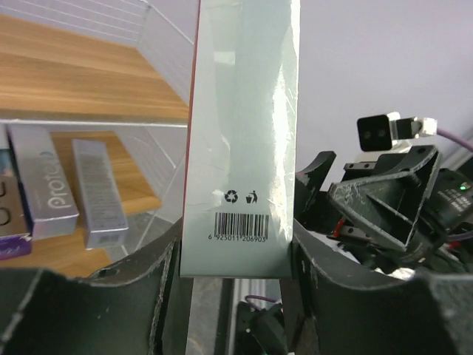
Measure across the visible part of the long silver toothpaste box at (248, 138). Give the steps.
Physical size ≈ 4.0 cm
Endpoints: (189, 136), (295, 140)
Apparent size = √((295 - 189)² + (140 - 136)²) = 106 px
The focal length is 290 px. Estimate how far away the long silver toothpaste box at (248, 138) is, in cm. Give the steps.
Depth = focal length × physical size / apparent size = 290 × 4.0 / 106 = 10.9 cm
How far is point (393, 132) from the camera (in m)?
0.313
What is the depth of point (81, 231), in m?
0.350
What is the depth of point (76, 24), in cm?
54.1
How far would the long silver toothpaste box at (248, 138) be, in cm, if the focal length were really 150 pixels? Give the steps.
Depth = focal length × physical size / apparent size = 150 × 4.0 / 106 = 5.7 cm
